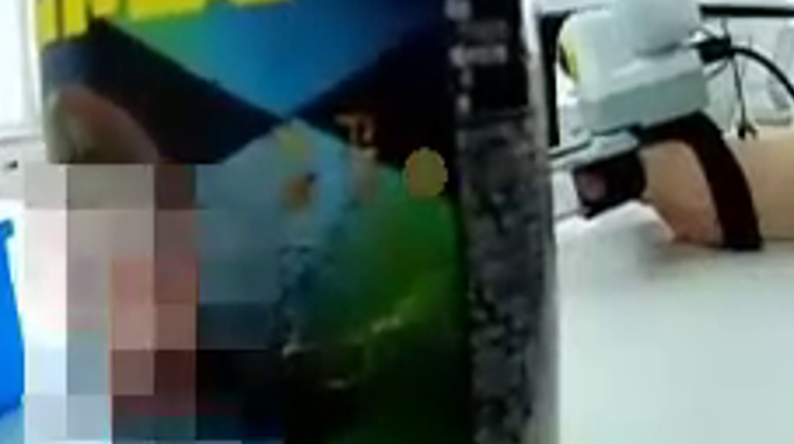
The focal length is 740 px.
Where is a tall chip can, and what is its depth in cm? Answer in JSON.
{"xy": [292, 92], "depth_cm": 6.3}
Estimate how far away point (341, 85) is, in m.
0.063
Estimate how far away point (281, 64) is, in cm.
6.2
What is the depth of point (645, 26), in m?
0.345
